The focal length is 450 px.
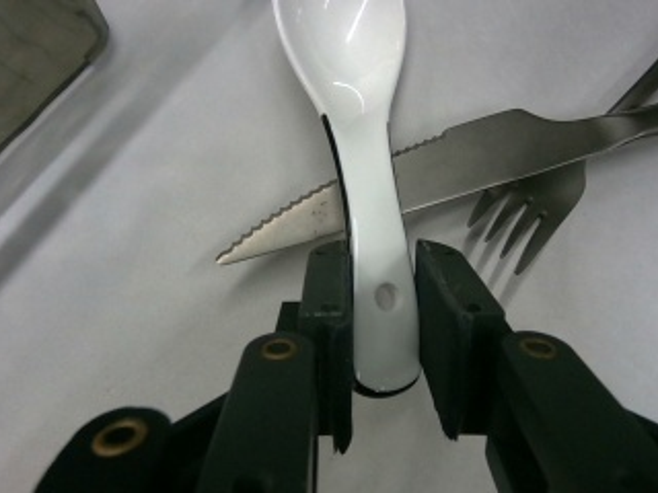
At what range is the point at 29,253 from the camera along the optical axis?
0.121 metres

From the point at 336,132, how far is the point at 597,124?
8.4cm

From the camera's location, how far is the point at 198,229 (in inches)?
4.96

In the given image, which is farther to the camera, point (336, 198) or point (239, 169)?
point (239, 169)

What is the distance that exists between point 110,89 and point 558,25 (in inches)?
5.99

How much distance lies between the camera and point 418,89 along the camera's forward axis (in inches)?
5.66

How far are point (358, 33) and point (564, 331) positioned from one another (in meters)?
0.102

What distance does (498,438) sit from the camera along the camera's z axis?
65 mm

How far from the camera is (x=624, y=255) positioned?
0.441ft

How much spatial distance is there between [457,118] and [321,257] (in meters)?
0.081

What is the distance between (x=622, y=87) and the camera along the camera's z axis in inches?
5.95

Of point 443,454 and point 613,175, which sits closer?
point 443,454

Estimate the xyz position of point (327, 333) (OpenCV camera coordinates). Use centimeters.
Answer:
(0.0, 1.4, 7.0)

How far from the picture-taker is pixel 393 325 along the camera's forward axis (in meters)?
0.095

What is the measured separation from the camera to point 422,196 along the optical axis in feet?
0.388

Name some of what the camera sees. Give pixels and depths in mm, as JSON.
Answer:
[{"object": "serrated knife", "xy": [486, 167], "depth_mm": 122}, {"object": "white spoon", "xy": [369, 134], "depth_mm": 101}, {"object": "fork", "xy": [529, 212], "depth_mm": 133}]

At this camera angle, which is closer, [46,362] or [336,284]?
[336,284]

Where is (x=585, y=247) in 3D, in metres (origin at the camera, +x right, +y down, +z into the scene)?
(0.079, 0.000, 0.134)
